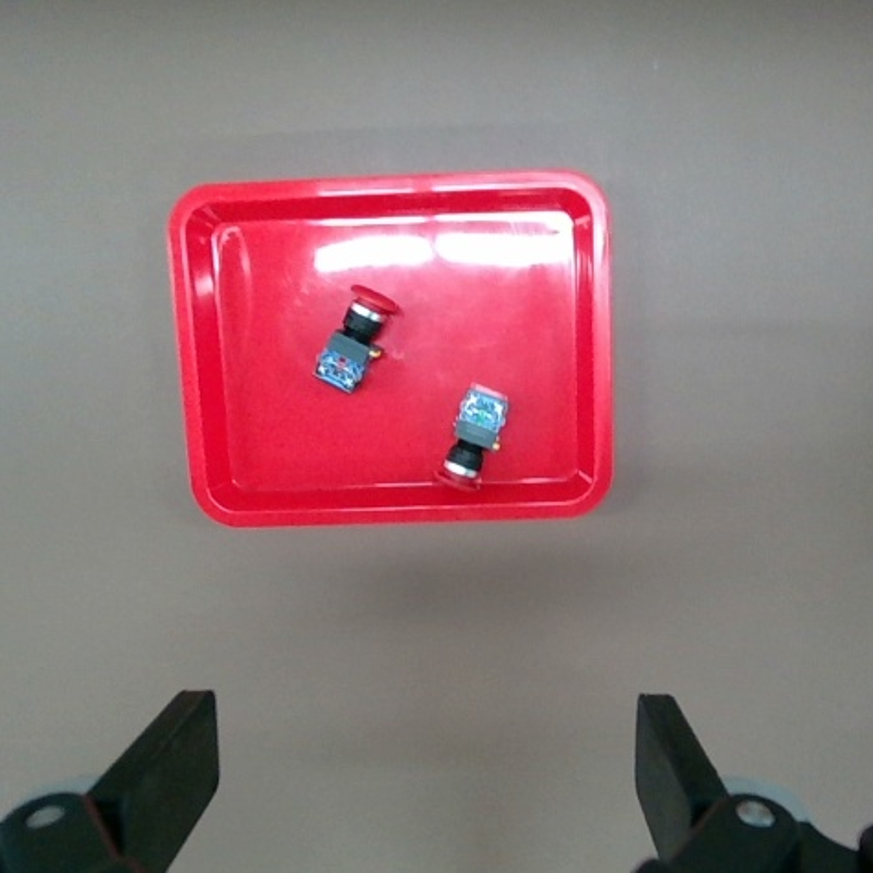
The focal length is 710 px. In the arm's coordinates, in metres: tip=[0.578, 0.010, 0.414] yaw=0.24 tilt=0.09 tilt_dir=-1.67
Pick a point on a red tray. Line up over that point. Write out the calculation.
Red tray: at (491, 261)
Going straight down, the gripper lands at: (476, 434)
Offset right in the picture ≈ 0.014 m
Offset up in the picture ≈ 0.132 m
Picture right, in the arm's axes = (cos(yaw), sin(yaw)) = (cos(0.24), sin(0.24)) = (0.971, 0.238)
Picture up, in the arm's axes = (-sin(yaw), cos(yaw)) = (-0.238, 0.971)
Move = offset right · picture right + offset up · picture up = 0.014 · (0.971, 0.238) + 0.132 · (-0.238, 0.971) = (-0.018, 0.132) m
Goal = tip + move = (0.578, 0.010) + (-0.018, 0.132) = (0.560, 0.142) m
Length of the move = √((-0.018)² + 0.132²) = 0.133 m
Lined up before the move (within 0.02 m)? 0.133 ≥ 0.02, so no
